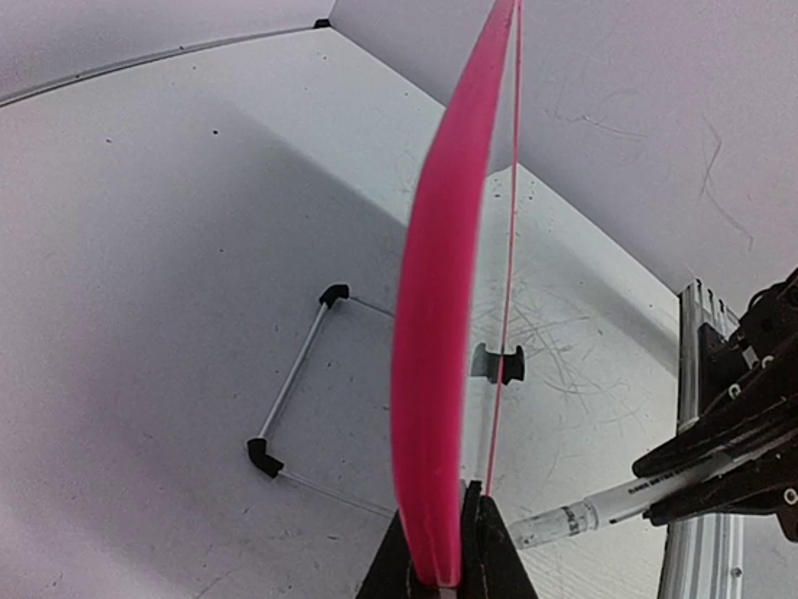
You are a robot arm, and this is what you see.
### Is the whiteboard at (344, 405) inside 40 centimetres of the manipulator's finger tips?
Yes

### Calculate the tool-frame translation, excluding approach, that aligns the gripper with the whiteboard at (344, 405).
7.2 centimetres to the left and 13.5 centimetres down

